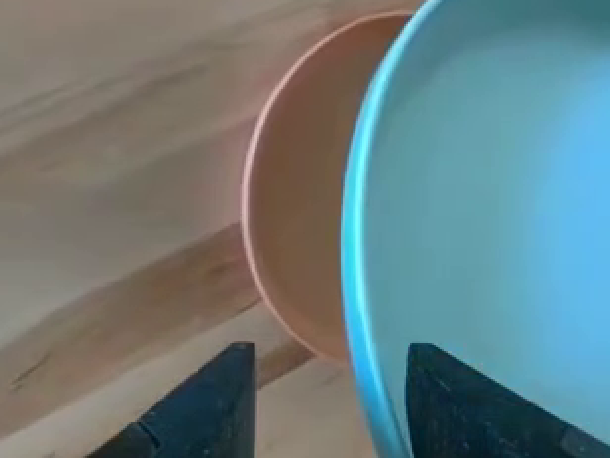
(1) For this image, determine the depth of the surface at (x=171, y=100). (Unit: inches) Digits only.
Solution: 11.7
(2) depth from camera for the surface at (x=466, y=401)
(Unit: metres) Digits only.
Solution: 0.082
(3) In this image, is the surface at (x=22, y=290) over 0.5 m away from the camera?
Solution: no
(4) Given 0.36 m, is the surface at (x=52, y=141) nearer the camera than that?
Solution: yes
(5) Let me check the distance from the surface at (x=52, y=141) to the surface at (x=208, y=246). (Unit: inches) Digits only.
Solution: 3.4
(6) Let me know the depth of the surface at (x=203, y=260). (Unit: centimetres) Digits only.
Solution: 31.4
